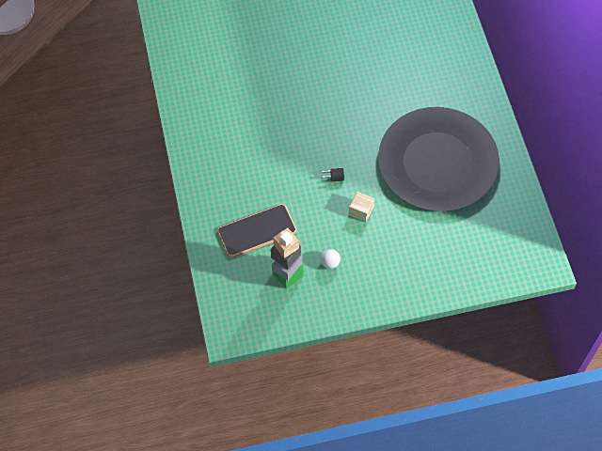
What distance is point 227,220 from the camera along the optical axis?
94.90 inches

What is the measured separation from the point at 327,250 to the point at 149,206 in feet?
3.42

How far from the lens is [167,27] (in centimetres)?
264.0

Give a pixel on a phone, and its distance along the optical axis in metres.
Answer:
(255, 230), 2.389 metres

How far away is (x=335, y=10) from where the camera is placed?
8.713ft

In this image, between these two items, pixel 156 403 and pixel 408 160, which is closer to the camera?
pixel 408 160

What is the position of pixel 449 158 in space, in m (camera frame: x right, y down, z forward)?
(0.319, -0.145, 2.467)

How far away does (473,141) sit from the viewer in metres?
2.48

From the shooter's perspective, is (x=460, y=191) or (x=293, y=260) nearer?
(x=293, y=260)

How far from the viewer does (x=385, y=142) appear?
2.47 m

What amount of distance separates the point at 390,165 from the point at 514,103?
613 millimetres

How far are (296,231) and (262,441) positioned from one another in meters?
0.77

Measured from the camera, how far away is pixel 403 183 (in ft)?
7.98

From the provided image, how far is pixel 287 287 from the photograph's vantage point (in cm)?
233.2

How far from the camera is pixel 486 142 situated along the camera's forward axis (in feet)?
8.10

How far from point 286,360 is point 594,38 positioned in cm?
121.6

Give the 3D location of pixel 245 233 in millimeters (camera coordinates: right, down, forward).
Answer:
(-115, 17, 2386)
